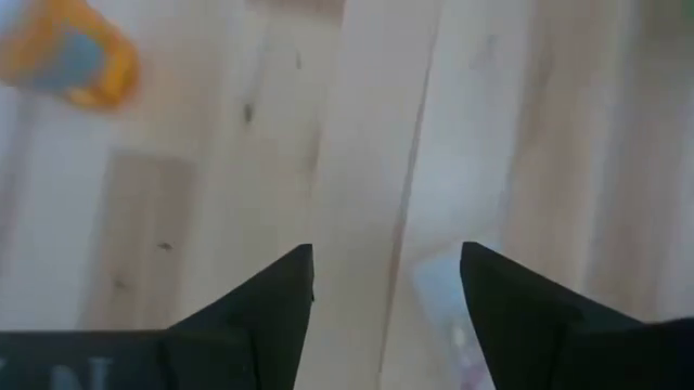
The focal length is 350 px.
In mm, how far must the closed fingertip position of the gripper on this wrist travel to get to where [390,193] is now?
55

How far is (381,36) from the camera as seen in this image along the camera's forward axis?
16.1cm

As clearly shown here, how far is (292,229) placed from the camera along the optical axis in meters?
0.157

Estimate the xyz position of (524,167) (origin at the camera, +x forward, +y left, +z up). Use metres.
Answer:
(0.162, -0.080, 0.015)

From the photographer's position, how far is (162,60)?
0.513 ft

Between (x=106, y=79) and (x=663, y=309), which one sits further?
(x=663, y=309)

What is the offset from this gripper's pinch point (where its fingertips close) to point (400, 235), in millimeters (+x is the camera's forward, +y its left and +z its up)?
(50, -12, 2)

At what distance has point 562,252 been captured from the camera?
0.533ft

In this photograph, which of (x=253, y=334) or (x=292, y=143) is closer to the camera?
(x=253, y=334)

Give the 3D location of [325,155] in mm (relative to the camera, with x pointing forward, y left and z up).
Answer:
(158, 12, 19)

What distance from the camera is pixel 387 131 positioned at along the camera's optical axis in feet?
0.524

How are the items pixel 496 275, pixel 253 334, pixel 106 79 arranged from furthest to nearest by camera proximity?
pixel 106 79
pixel 496 275
pixel 253 334

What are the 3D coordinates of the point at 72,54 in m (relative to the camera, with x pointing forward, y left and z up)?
(0.114, 0.092, 0.047)

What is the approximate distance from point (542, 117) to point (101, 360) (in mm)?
181

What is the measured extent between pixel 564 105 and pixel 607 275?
0.271 feet

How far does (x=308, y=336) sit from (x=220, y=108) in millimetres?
109

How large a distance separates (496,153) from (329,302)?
0.337 ft

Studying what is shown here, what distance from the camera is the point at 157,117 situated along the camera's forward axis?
0.155 meters

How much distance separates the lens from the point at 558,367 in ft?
0.198

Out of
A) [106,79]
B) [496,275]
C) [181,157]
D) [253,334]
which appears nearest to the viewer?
[253,334]

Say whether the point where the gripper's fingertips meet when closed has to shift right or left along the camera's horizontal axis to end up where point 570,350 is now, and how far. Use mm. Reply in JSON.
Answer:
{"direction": "right", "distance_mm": 26}

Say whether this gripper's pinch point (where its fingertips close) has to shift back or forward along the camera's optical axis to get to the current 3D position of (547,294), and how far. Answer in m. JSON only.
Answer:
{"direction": "back", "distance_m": 0.040}

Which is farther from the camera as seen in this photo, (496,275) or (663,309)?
(663,309)

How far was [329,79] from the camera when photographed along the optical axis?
0.522ft

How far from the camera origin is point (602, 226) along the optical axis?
0.536 feet

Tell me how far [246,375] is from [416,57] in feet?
0.485

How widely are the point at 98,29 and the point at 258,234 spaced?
3.85 inches
